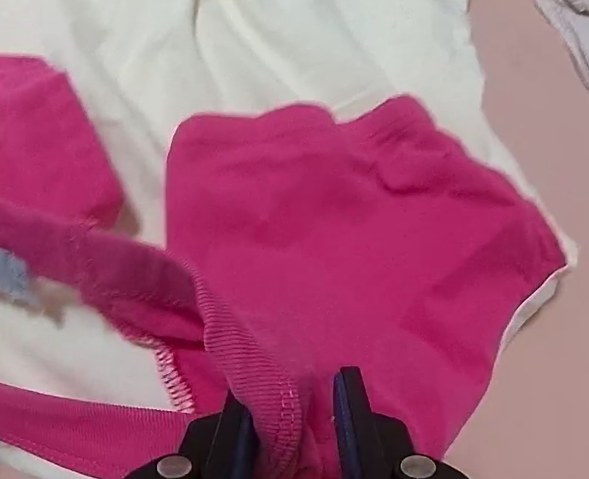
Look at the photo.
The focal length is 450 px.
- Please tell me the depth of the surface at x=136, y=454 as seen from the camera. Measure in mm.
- about 134 mm
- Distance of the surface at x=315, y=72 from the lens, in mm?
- about 279 mm
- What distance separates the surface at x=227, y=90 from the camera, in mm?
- about 265 mm
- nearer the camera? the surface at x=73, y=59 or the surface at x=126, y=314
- the surface at x=126, y=314
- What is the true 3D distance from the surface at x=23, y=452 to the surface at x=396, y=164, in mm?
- about 223 mm
